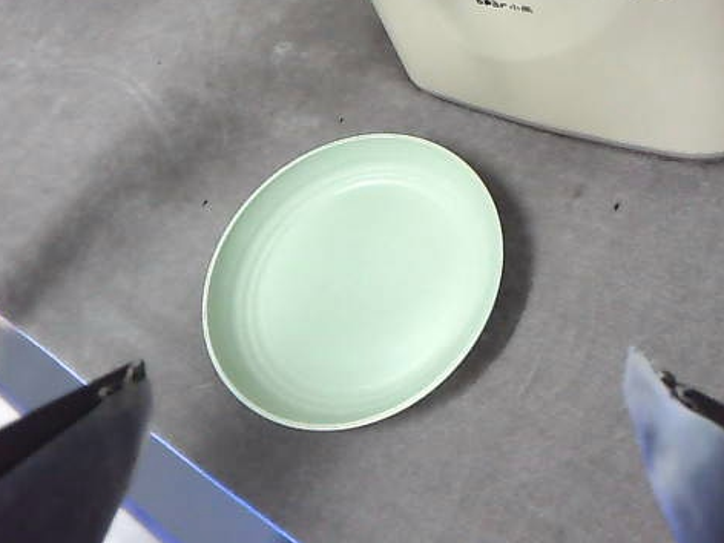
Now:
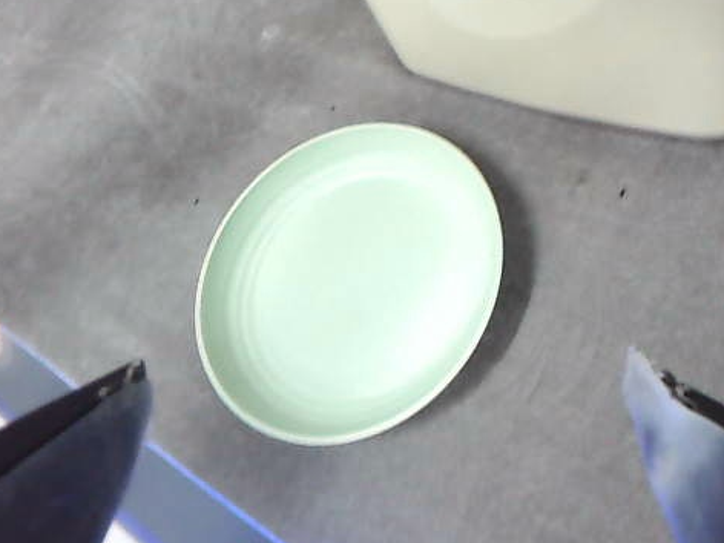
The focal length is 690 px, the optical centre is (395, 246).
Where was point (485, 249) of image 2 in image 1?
[486, 252]
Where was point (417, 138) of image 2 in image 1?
[423, 150]
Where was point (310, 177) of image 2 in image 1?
[319, 182]
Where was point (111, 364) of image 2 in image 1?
[114, 355]
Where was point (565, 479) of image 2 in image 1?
[556, 470]
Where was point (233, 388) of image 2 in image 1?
[238, 379]
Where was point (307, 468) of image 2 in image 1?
[307, 457]
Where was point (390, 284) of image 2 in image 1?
[393, 284]
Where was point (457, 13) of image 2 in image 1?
[470, 30]
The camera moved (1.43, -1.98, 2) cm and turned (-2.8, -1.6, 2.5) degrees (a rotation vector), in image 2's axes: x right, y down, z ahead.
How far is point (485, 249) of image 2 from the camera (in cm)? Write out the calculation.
Match in image 1: (486, 252)
Lens distortion: small
Corrected for the turn = (486, 252) rotated by (2.8, 1.6, -2.5) degrees = (505, 214)
Parallax in y = 214 − 249 = -35 px
Pixels from centre = 214 − 246 = -32 px
Depth = (focal length × move down − pixels from centre × move ahead) ÷ parallax = (690 × (-1.98) − (-32) × 2) ÷ (-35) = (-1366.2 − (-64)) ÷ (-35) = -1302.2 ÷ (-35) = 37.2 cm
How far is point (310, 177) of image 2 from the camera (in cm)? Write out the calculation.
Match in image 1: (319, 182)
Lens distortion: small
Corrected for the turn = (319, 182) rotated by (2.8, 1.6, -2.5) degrees = (335, 151)
Parallax in y = 151 − 177 = -26 px
Pixels from centre = 151 − 246 = -95 px
Depth = (focal length × move down − pixels from centre × move ahead) ÷ parallax = (690 × (-1.98) − (-95) × 2) ÷ (-26) = (-1366.2 − (-190)) ÷ (-26) = -1176.2 ÷ (-26) = 45.2 cm
